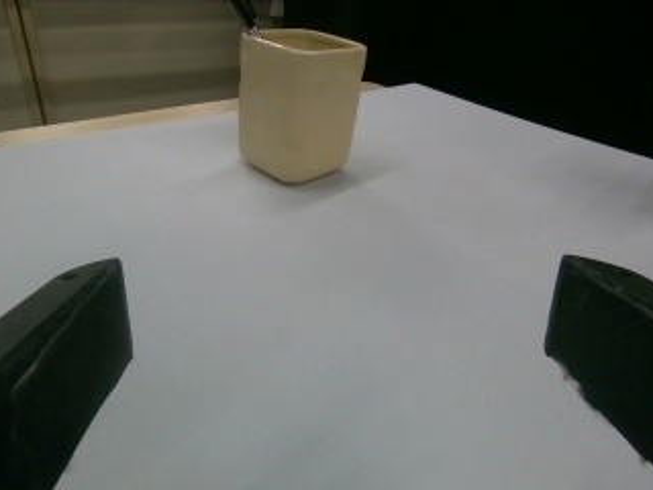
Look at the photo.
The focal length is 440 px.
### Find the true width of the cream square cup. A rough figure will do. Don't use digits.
Ninety-seven millimetres

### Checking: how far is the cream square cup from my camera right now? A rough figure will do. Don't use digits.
Three hundred twenty-one millimetres

